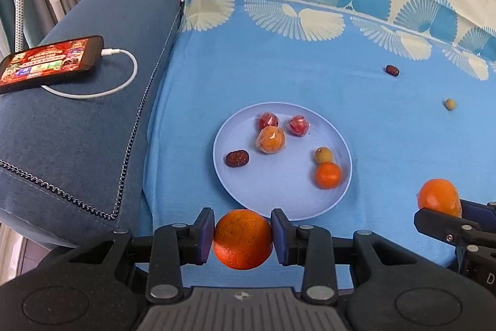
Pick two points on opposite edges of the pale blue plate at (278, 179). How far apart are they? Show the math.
Physical span ≈ 20.2 cm
Opposite edges: (213, 150), (351, 171)
Apparent span = √((351 − 213)² + (171 − 150)²) = 140 px
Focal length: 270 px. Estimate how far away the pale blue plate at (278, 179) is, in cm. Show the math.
Depth = focal length × physical span / apparent span = 270 × 20.2 / 140 = 39.0 cm
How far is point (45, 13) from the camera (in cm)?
58.8
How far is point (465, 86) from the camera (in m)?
0.545
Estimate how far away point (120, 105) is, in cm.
31.2
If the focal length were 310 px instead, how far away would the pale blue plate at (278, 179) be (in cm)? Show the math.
Depth = focal length × physical span / apparent span = 310 × 20.2 / 140 = 44.7 cm
